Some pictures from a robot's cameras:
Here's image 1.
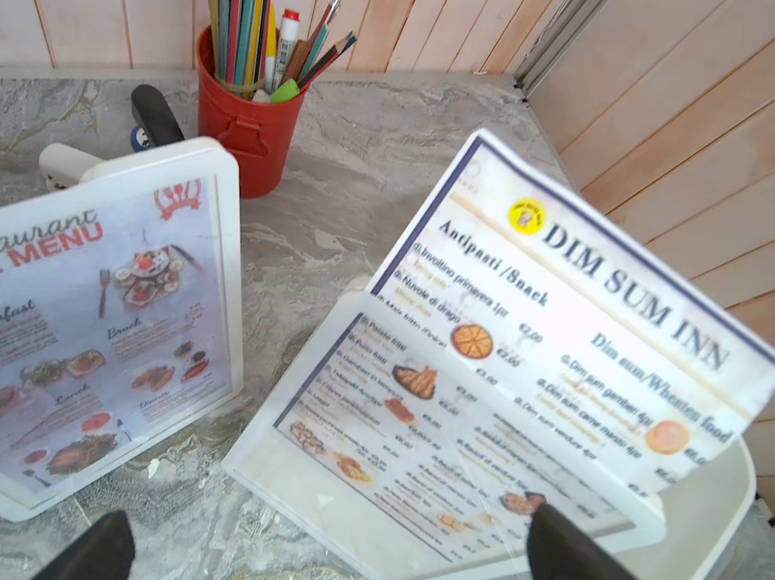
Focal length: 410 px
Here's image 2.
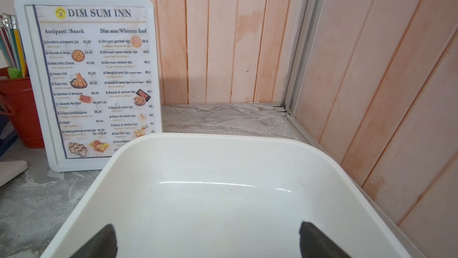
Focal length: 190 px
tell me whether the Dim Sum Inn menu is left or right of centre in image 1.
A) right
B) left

A

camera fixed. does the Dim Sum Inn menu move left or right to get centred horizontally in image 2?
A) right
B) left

A

